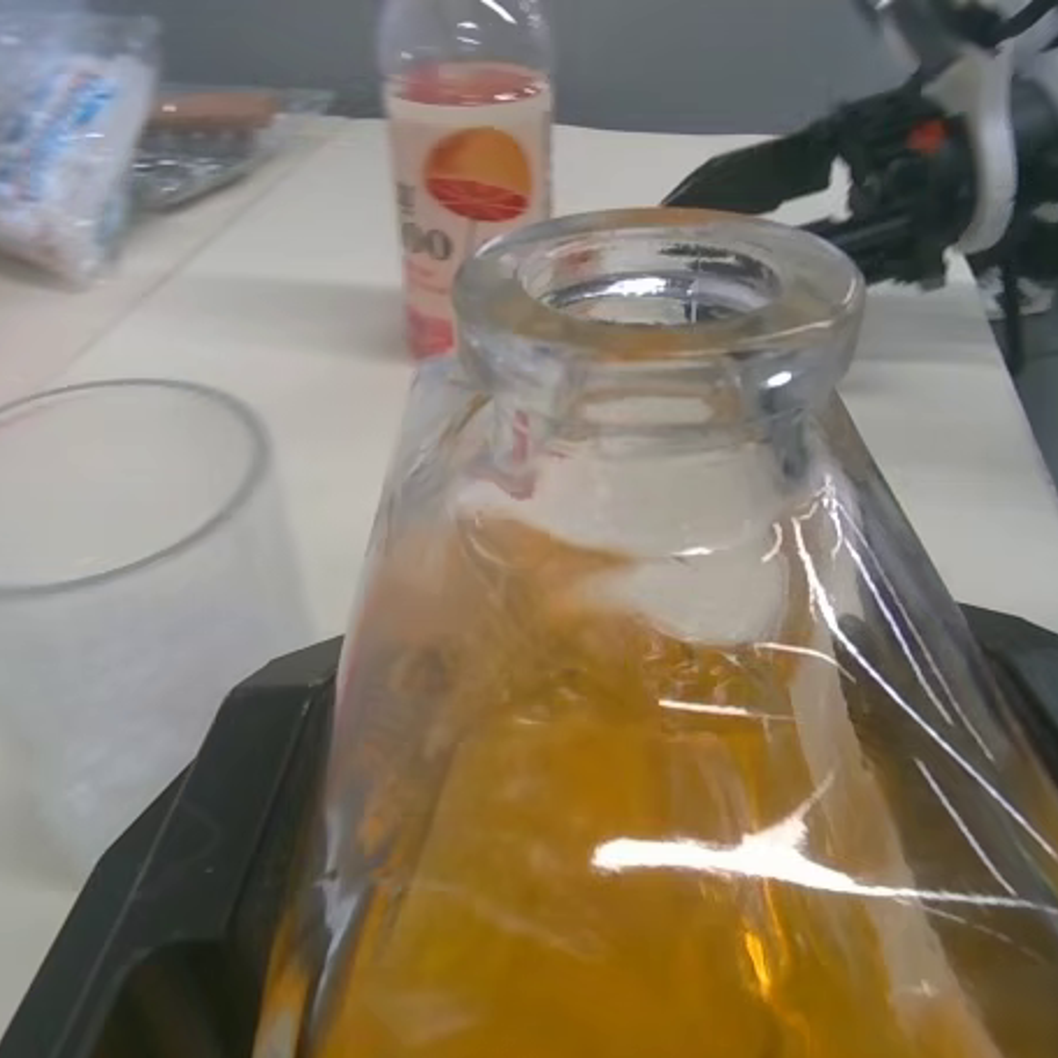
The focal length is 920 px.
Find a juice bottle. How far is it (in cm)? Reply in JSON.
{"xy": [465, 63], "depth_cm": 31.7}
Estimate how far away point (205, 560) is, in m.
0.158
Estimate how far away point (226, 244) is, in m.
0.483
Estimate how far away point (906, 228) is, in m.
0.337
